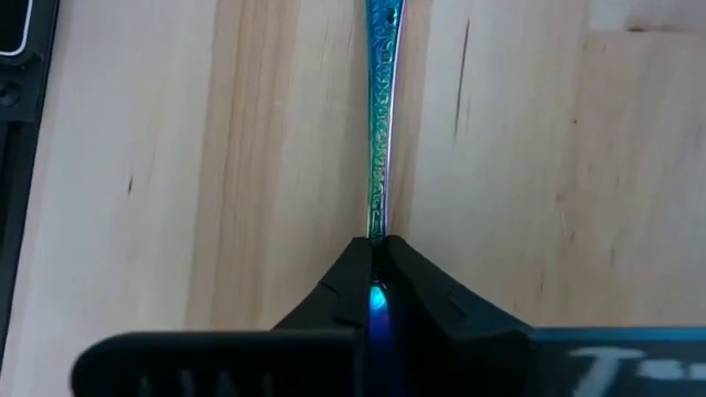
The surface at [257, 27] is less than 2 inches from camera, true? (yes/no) No.
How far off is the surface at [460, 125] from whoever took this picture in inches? 4.1 inches.
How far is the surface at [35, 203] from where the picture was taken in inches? 4.7 inches.
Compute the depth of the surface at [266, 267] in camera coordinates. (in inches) 4.4 inches.
